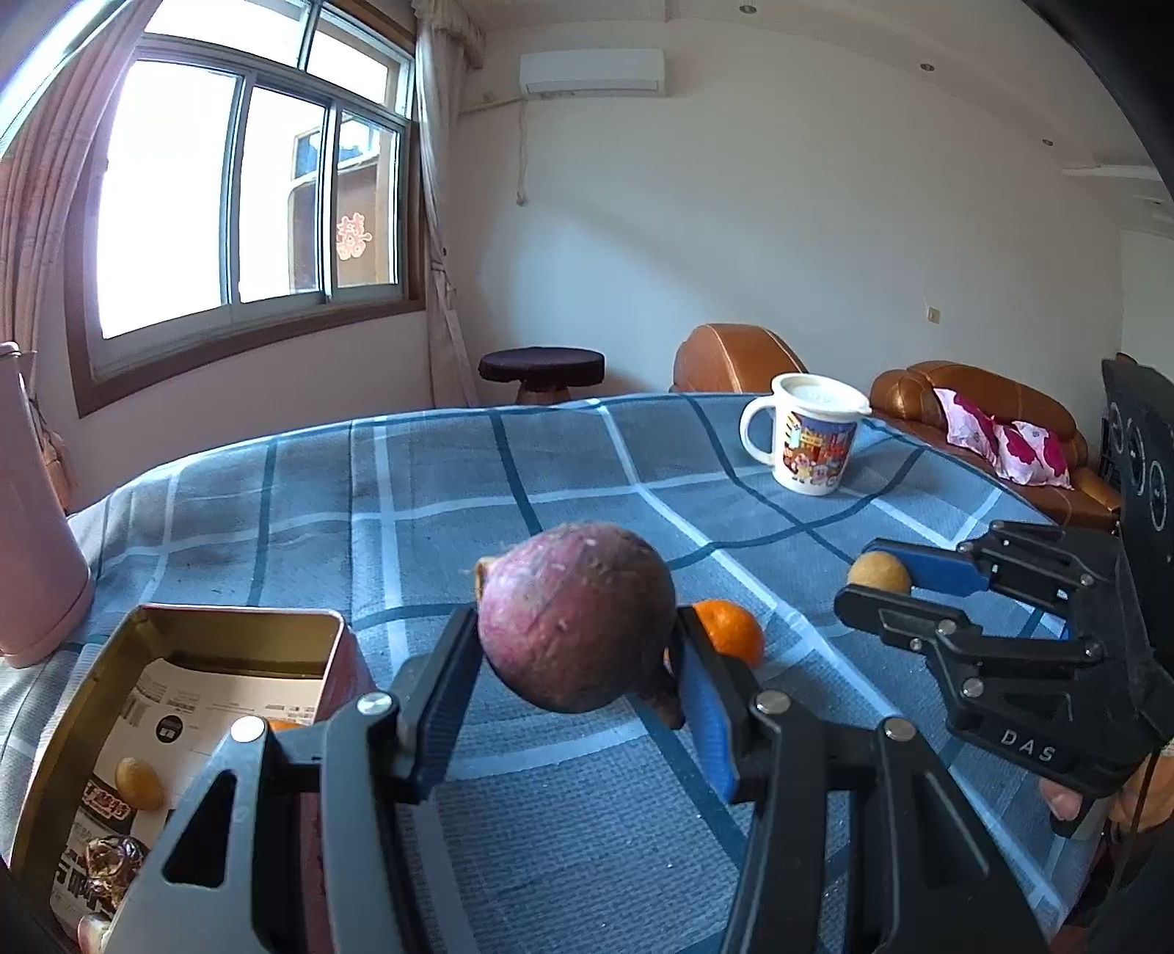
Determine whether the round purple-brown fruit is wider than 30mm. yes
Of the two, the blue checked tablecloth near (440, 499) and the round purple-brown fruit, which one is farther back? the blue checked tablecloth
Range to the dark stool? about 1918mm
